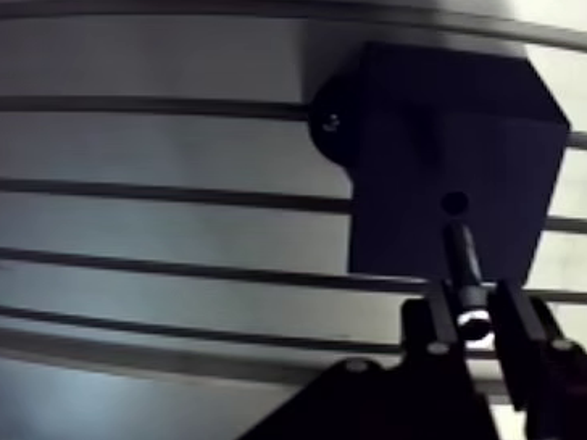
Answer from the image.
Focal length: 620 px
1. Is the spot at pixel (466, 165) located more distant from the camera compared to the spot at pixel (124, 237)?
no
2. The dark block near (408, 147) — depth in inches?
about 8.3 inches
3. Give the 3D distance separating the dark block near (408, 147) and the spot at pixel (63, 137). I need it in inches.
about 7.3 inches
